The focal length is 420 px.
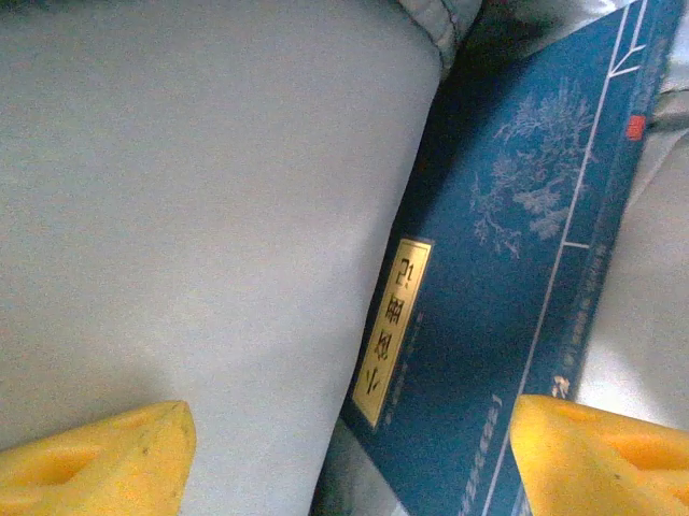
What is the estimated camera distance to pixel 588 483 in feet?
0.217

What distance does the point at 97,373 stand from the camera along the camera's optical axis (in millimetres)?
83

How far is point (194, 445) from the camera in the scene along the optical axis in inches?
3.69

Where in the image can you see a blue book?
[505,323]

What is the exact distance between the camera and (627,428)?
0.239 ft

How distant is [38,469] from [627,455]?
3.89 inches

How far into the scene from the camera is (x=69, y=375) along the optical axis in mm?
80

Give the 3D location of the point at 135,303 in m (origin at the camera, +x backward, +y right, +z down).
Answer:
(-0.085, -0.043, 0.009)

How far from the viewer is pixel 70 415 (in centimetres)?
8.0

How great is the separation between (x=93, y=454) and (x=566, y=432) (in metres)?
0.081

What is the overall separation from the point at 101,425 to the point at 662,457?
0.098 metres

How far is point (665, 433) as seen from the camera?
0.232ft

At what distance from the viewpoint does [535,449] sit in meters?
0.083

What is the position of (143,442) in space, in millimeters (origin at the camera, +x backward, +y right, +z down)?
(-73, -36, 32)

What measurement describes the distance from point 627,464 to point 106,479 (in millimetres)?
77
